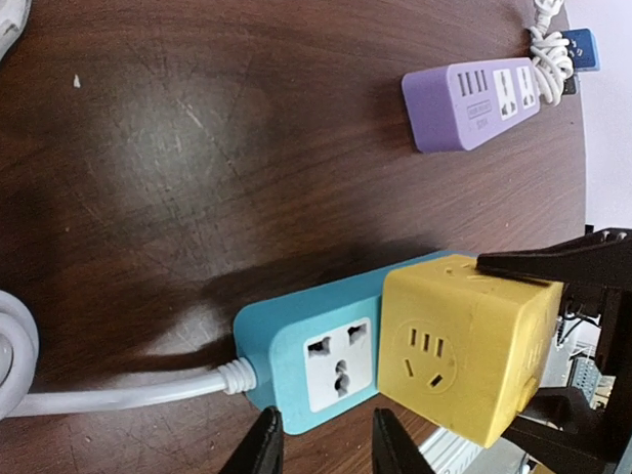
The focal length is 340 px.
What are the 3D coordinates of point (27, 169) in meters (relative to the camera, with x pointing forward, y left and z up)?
(0.084, 0.094, 0.023)

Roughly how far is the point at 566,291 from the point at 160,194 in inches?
22.68

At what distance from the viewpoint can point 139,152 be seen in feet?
0.35

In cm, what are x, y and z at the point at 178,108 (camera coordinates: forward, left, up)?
(11.3, 5.0, 4.7)

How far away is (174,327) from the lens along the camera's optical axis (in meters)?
0.12

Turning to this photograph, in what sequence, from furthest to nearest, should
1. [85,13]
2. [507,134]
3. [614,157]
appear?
[614,157]
[507,134]
[85,13]

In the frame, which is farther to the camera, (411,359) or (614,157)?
(614,157)

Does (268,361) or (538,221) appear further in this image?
(538,221)

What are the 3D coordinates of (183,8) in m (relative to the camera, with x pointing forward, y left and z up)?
(0.107, 0.051, 0.088)

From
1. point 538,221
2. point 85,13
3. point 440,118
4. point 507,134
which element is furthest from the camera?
point 538,221

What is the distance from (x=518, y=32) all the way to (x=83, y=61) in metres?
0.39

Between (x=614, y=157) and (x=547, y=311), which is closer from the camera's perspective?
(x=547, y=311)

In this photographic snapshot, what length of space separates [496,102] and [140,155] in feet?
0.67

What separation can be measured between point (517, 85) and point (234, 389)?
26.7cm

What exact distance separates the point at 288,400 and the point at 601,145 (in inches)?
28.50

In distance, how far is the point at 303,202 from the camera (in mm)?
151

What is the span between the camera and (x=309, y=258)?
6.14 inches

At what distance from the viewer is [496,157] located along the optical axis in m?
0.26

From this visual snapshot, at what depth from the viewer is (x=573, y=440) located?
0.10 meters

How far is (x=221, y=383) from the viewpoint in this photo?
0.12m

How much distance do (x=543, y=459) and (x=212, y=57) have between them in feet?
0.69

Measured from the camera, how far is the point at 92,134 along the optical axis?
3.80 inches

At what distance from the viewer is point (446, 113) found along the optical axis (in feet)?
0.54
